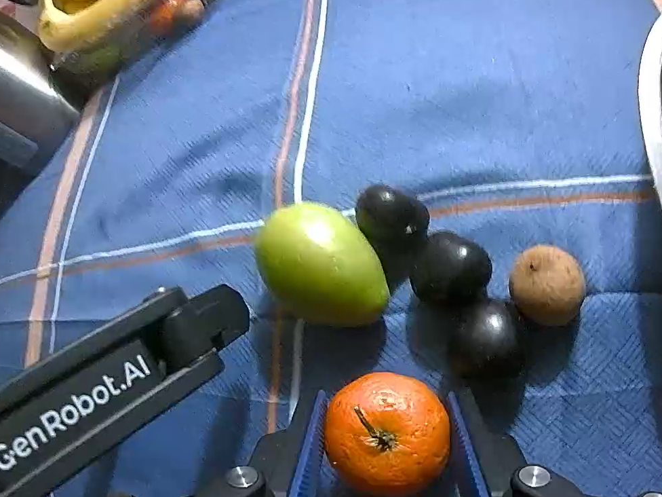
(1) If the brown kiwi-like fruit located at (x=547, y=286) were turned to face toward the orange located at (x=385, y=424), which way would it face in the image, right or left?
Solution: left
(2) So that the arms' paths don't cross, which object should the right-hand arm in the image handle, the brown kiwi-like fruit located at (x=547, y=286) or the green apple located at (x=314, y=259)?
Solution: the brown kiwi-like fruit
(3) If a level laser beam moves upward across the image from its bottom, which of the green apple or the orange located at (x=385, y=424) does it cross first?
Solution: the orange
